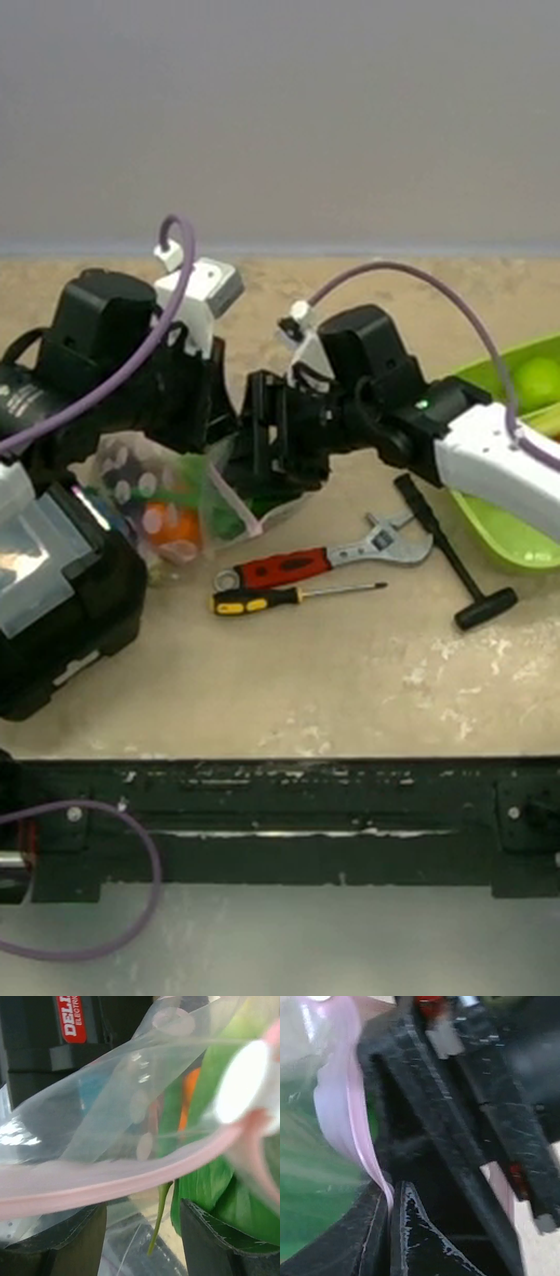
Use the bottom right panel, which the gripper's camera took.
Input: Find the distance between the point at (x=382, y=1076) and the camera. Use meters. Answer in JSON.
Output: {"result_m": 0.133}
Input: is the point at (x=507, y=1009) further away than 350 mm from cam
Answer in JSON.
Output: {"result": false}
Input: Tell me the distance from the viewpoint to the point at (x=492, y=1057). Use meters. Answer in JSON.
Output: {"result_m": 0.131}
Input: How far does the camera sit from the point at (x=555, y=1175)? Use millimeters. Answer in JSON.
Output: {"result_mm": 150}
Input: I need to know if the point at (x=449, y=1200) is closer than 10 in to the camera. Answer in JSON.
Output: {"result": true}
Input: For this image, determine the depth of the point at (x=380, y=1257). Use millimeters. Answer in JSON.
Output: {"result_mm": 89}
